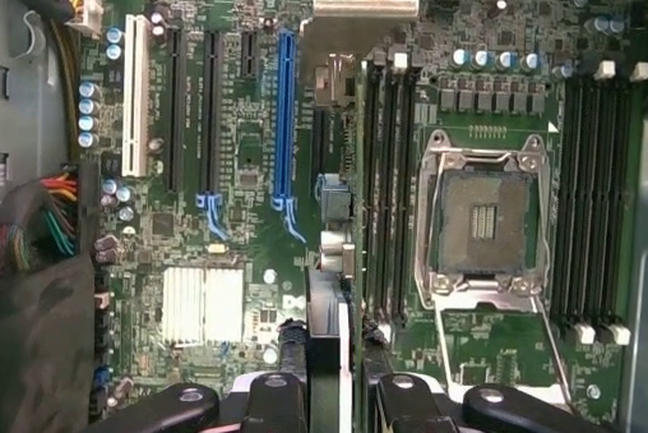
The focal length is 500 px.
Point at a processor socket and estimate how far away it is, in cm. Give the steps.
Position in the image: (486, 220)
Edge pixels: (479, 303), (483, 150)
Size in the image = √((483 − 479)² + (303 − 150)²) = 153 px
Actual size ≈ 8.6 cm
Depth = focal length × actual size / size in the image = 500 × 8.6 / 153 = 28.1 cm
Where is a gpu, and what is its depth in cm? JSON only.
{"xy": [329, 321], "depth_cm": 14.0}
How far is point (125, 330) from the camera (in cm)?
28.7
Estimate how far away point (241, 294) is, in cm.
28.4
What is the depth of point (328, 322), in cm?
14.0
